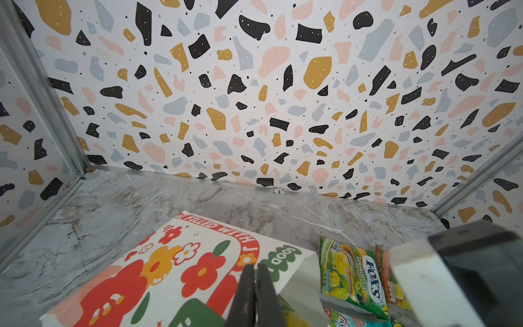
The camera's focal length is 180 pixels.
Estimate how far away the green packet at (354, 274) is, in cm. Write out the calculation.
True span ≈ 13.0 cm
Opposite edges: (346, 301), (363, 249)
Apparent span = sqrt((363 - 346)^2 + (301 - 249)^2) = 55 px
Depth = focal length * true span / apparent span = 180 * 13.0 / 55 = 42.5 cm
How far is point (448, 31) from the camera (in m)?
0.362
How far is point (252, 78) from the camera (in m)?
0.405
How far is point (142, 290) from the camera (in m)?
0.169
